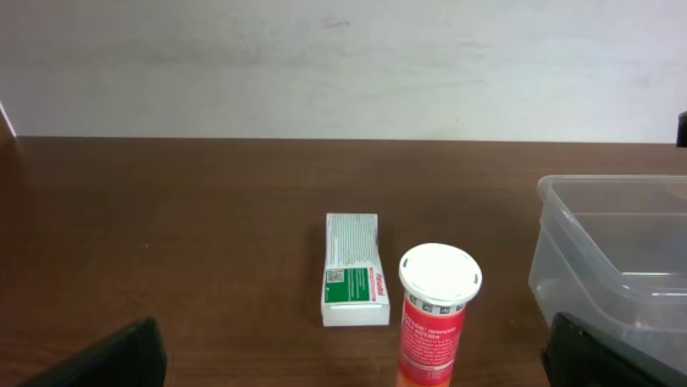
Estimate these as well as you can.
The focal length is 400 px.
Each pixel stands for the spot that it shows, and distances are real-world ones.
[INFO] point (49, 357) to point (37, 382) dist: 28.9 cm
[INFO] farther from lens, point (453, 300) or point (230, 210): Point (230, 210)
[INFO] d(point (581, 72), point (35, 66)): 79.5 cm
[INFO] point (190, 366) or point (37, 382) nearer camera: Point (37, 382)
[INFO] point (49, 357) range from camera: 28.9 cm
